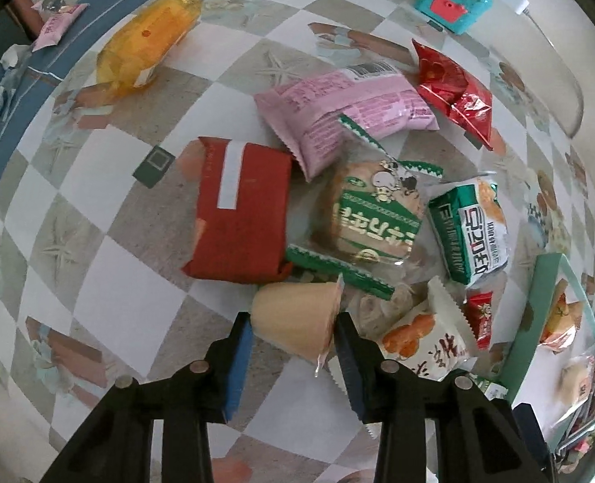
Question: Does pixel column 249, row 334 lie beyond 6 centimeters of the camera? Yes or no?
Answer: yes

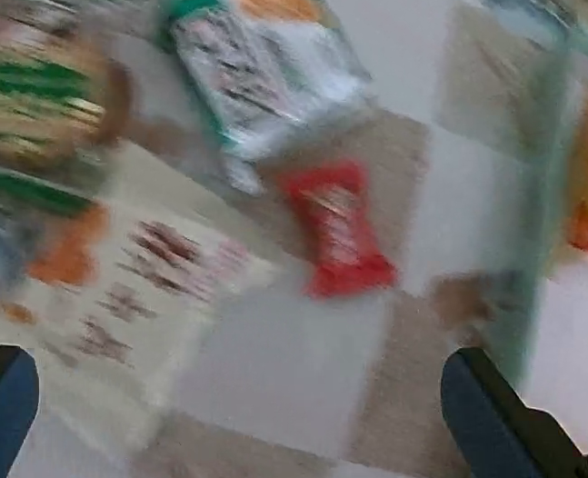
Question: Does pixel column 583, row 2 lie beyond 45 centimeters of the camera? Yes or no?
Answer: no

